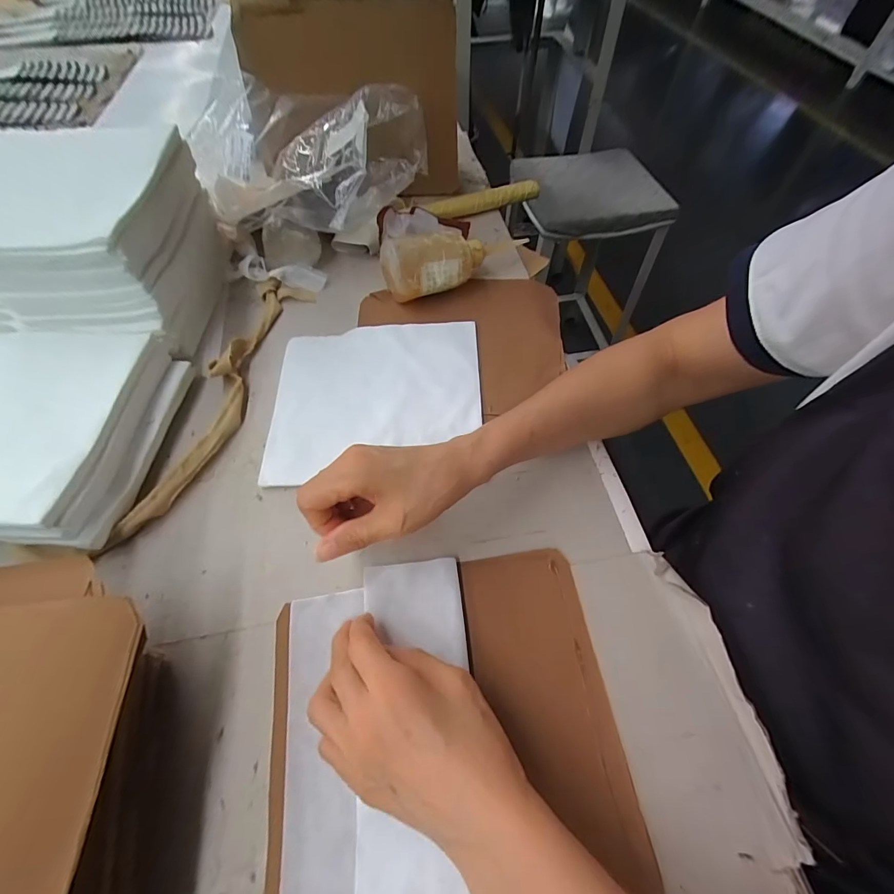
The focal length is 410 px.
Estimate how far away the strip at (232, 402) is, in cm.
40.9
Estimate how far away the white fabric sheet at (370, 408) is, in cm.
41.0
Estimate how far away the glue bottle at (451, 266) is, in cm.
47.0
